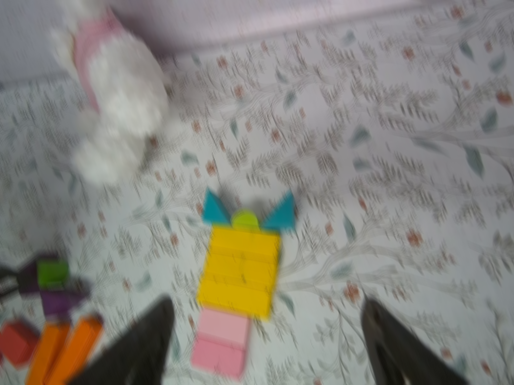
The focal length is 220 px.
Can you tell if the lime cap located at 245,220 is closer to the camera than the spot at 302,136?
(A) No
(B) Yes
B
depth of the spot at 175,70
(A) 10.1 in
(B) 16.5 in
B
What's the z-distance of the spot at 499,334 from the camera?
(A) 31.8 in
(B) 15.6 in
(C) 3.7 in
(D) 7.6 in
D
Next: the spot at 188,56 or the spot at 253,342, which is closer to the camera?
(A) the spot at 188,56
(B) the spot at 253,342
B
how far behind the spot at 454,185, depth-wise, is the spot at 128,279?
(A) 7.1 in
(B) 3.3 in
B
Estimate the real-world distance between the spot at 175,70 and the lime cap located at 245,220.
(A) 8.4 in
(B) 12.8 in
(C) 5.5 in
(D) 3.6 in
B
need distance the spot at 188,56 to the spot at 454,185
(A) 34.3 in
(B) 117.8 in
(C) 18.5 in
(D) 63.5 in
C
